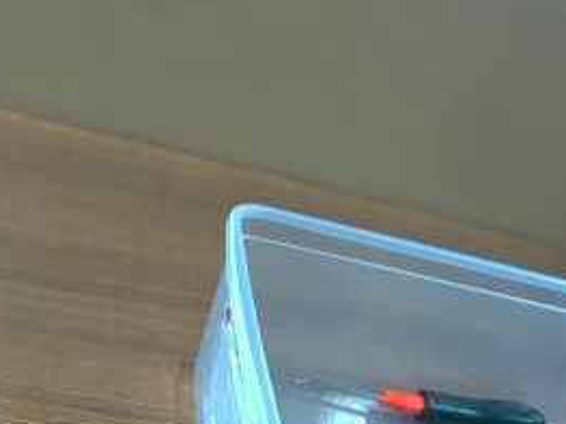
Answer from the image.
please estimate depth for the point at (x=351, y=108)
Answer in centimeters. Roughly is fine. 63
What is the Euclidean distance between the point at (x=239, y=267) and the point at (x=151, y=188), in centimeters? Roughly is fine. 27
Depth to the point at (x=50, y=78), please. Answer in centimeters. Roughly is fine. 57
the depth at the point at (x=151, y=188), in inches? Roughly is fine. 21
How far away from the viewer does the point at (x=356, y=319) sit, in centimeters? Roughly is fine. 38
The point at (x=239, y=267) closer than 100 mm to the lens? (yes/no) No.
